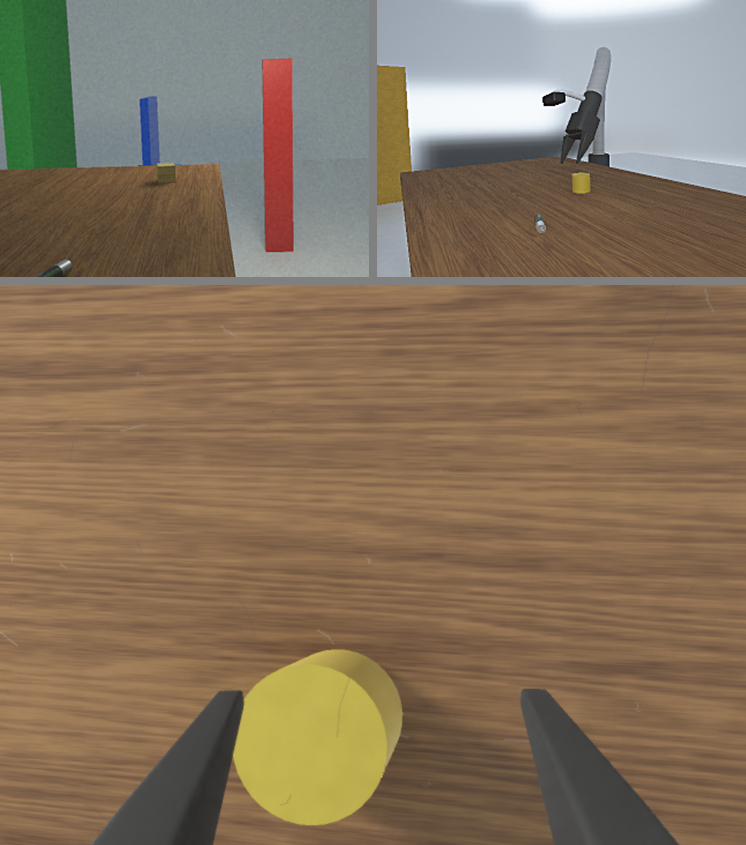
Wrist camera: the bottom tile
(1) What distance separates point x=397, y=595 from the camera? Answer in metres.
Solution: 0.210m
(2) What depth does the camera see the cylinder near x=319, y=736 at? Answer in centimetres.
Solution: 17.2cm
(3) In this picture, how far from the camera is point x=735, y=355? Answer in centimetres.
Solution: 19.7cm
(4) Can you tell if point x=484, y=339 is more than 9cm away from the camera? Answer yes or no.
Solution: yes
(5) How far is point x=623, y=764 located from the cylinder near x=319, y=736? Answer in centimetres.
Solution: 9.9cm
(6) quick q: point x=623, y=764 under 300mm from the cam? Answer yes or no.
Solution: yes
